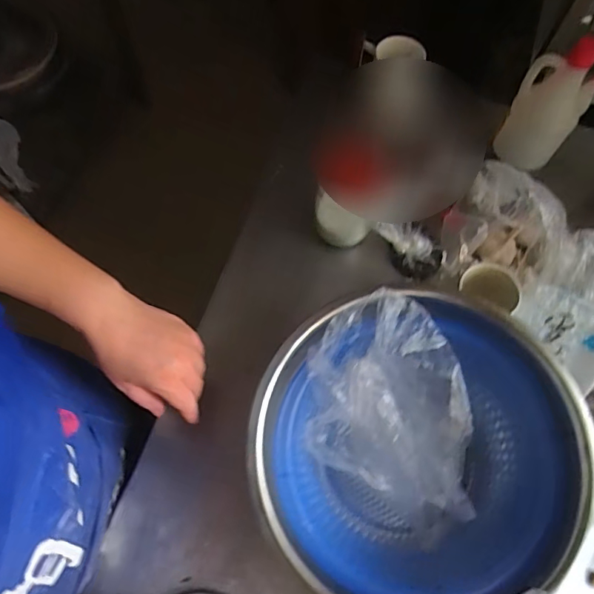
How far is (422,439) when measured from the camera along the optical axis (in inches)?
20.75

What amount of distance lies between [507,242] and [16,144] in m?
1.537

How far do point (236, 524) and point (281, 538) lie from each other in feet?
0.452

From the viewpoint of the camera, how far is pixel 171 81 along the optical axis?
171.0 cm

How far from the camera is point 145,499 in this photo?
578mm

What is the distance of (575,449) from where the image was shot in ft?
1.615

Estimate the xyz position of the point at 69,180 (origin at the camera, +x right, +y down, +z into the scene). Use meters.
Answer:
(-0.760, -0.390, 1.655)

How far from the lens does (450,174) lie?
59.4 cm

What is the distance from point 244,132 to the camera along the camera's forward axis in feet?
5.466

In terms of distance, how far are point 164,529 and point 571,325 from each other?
0.537 meters

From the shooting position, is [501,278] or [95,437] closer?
[95,437]

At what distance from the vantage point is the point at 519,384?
538mm

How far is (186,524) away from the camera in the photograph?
0.567 meters

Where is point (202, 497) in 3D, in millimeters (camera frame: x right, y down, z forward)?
(-112, 237, 585)

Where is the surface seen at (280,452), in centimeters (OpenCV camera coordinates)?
(-1.7, 15.5, 49.5)

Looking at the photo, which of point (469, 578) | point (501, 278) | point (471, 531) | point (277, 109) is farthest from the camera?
point (277, 109)

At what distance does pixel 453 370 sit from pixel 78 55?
1.810 meters

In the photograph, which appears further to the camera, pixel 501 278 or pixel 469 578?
pixel 501 278

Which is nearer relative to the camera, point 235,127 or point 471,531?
point 471,531

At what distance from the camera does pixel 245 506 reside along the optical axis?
1.892 feet

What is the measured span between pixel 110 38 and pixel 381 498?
1.717 meters

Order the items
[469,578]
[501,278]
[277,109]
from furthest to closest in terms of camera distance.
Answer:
[277,109] → [501,278] → [469,578]

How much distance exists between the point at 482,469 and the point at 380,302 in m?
0.246
